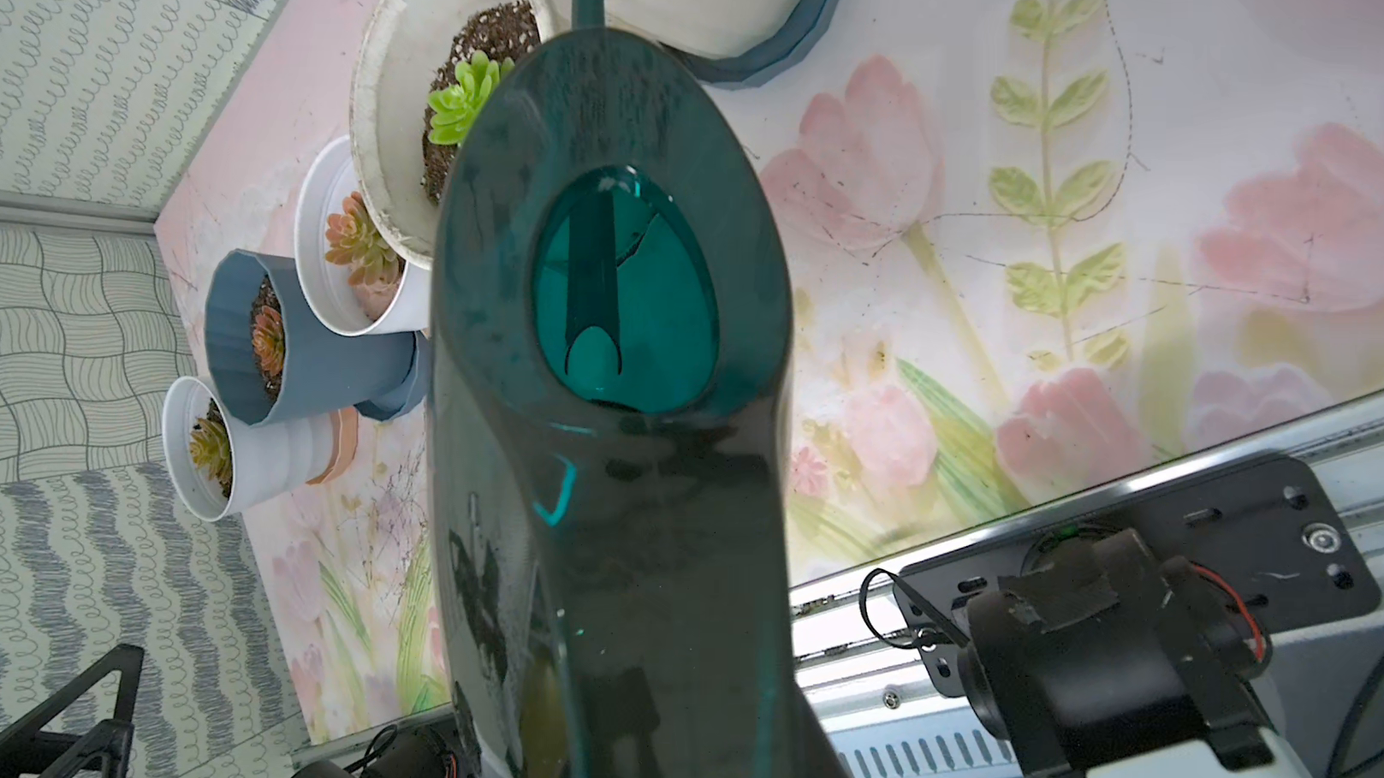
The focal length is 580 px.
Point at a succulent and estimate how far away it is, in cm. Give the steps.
Pixel: (457, 103)
Endpoints: (430, 141), (488, 57)
Span in pixels = √((488 - 430)² + (141 - 57)²) = 102 px
True span ≈ 5.6 cm
Distance = focal length · true span / span in pixels = 580 · 5.6 / 102 = 31.8 cm
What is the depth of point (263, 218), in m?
0.679
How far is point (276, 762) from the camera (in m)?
0.728
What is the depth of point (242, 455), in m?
0.515
